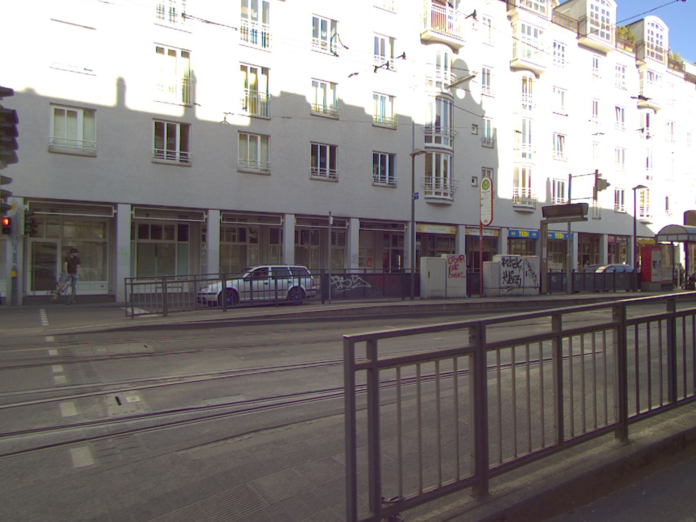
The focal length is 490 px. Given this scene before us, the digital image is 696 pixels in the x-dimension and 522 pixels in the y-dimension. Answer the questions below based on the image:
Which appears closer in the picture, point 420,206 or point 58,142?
point 58,142

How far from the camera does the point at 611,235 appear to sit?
129ft

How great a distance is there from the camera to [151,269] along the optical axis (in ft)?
69.3

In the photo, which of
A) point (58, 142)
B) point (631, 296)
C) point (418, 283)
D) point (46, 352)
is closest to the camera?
point (46, 352)

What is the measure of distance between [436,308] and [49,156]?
13.7m

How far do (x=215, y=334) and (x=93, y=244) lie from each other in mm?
13187

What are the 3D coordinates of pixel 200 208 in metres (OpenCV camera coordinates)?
(-6.64, -2.28, 21.84)

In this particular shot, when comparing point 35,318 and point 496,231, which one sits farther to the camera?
point 496,231

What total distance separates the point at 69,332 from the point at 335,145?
15.1m

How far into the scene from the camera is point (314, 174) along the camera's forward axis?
21641 millimetres

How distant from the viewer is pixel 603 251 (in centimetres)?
3340

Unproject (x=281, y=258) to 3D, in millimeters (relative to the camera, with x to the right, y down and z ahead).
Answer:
(-2872, -101, 21056)

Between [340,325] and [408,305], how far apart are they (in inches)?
112

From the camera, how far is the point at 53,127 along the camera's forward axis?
16.8 m

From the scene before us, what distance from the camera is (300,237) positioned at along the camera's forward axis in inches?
1010

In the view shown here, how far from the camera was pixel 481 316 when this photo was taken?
12470 millimetres

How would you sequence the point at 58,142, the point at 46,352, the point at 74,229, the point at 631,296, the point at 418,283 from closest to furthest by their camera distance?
the point at 46,352 → the point at 418,283 → the point at 58,142 → the point at 631,296 → the point at 74,229

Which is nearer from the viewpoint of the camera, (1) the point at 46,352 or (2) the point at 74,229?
(1) the point at 46,352

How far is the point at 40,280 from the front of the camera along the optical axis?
18.9m

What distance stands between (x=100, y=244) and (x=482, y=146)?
19903 millimetres

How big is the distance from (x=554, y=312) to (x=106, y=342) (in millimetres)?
10866

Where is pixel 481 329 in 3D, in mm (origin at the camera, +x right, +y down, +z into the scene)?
(2805, 1372, 10308)

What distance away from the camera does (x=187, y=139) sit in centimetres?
1877
